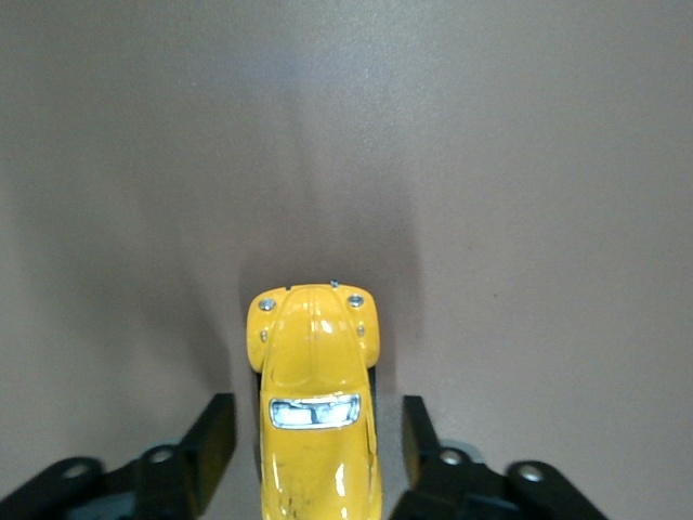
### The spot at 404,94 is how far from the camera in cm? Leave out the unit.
15.9

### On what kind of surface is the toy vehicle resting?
It is resting on a plain, greyish surface.

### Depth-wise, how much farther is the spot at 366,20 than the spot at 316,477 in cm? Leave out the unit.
2.0

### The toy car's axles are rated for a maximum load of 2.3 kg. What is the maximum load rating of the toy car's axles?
2.3 kg

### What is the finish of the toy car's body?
The body has a smooth, glossy finish with bright reflections.

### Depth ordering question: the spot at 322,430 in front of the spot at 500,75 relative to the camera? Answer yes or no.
yes

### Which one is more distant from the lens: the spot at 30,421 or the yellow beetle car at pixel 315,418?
spot at 30,421

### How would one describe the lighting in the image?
Dim, with soft shadows

